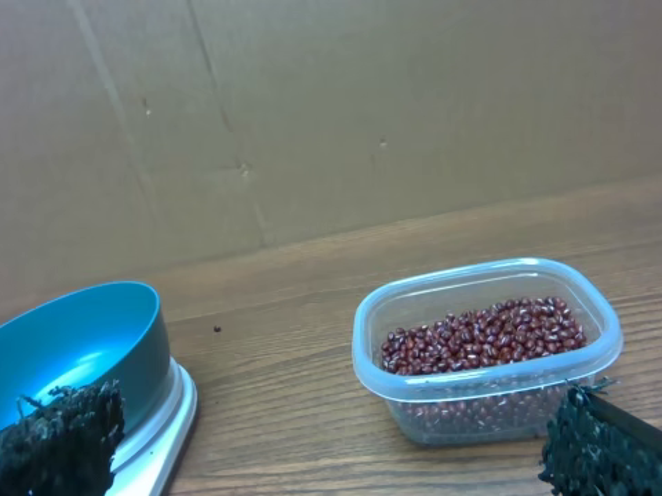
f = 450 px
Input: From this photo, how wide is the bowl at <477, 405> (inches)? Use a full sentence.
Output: Side to side, the width of the bowl at <477, 405> is about 6.0 in.
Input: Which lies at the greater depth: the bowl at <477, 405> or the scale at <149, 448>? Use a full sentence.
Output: Looking at the bowl at <477, 405> and the scale at <149, 448>, the one further back is the scale.
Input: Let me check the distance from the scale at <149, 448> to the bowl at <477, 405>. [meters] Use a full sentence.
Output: From the scale at <149, 448> to the bowl at <477, 405> it is 0.227 m.
